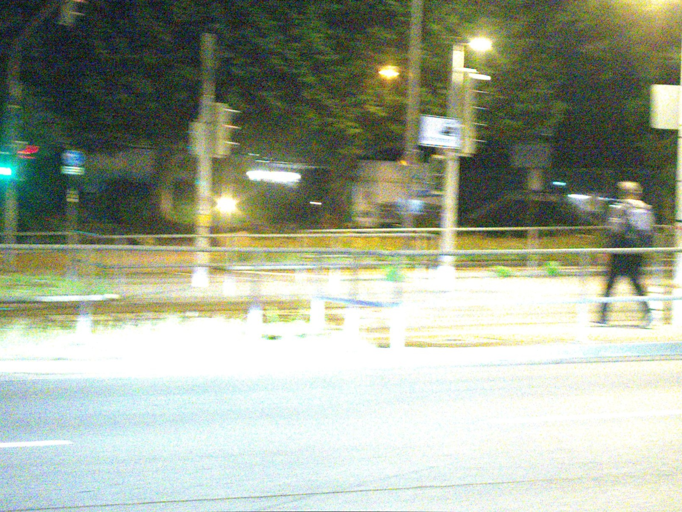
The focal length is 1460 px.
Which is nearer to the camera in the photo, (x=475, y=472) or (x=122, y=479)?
(x=122, y=479)

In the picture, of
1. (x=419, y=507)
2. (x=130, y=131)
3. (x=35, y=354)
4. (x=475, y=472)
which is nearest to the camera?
(x=419, y=507)

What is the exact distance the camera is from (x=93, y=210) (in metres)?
51.6

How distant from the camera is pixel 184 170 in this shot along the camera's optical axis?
4862 centimetres

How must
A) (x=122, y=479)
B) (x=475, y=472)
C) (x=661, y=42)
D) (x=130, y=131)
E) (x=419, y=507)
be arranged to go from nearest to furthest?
(x=419, y=507) < (x=122, y=479) < (x=475, y=472) < (x=661, y=42) < (x=130, y=131)

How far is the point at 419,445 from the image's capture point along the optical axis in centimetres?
924

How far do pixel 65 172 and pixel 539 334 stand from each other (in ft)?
111

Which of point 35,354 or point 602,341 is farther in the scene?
point 602,341

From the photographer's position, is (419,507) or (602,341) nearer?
(419,507)

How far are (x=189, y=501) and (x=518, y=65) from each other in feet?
123

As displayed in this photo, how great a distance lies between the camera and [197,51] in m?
43.2

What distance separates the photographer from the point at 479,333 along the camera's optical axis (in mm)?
15607

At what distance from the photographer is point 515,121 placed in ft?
149

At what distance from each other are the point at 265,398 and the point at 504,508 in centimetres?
377

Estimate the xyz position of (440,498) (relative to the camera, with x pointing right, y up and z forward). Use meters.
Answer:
(0.52, -1.26, 7.67)

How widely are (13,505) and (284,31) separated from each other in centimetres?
3619

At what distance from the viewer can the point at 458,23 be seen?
4212 centimetres

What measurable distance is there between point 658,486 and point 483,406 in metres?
2.76

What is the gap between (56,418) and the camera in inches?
392

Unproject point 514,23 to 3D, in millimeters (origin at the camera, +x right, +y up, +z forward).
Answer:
(5320, 7067, 44798)

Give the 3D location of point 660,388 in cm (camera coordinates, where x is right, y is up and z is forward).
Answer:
(261, -107, 1196)

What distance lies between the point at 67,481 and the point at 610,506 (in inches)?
114

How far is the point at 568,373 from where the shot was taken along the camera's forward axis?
12.6 m
